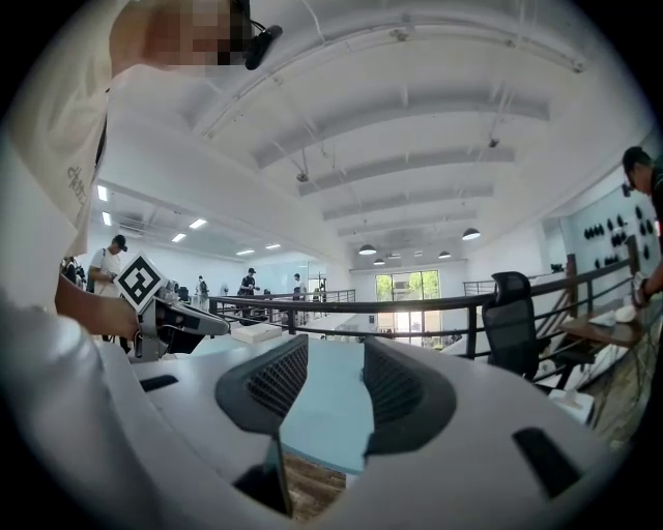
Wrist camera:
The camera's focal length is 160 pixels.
Between the surface at [353, 347] and the surface at [392, 159], the one more in the foreground is the surface at [353, 347].
The 3D distance between the surface at [390, 224] and the surface at [346, 179] comes to 283cm.
Measured from the camera, the surface at [390, 224] is 560cm away.
When the surface at [249, 252] and the surface at [239, 209] are compared by camera distance, the farther is the surface at [249, 252].
The depth of the surface at [346, 179] is 350cm.
The photo places the surface at [367, 227] at a depth of 591cm.
